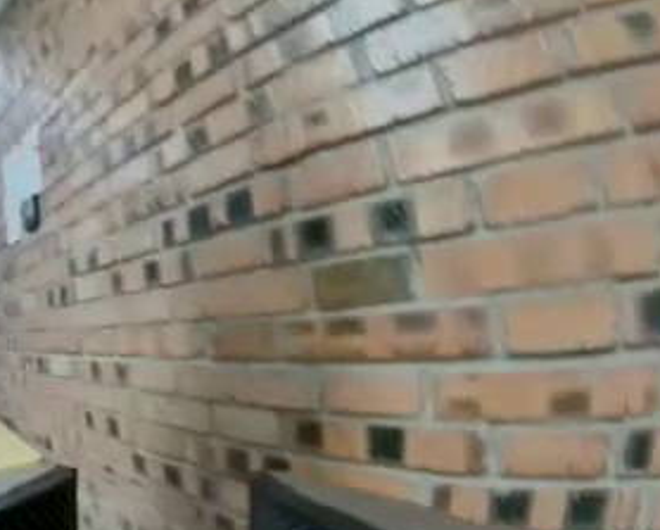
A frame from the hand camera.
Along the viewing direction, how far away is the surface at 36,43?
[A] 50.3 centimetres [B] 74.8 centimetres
B
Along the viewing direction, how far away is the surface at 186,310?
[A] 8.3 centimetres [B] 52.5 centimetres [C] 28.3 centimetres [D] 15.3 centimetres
B
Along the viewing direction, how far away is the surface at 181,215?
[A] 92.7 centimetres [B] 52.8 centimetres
B
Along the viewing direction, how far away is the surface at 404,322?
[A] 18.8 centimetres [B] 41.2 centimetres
B
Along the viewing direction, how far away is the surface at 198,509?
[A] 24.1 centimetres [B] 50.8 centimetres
B
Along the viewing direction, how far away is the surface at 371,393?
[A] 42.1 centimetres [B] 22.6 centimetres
A
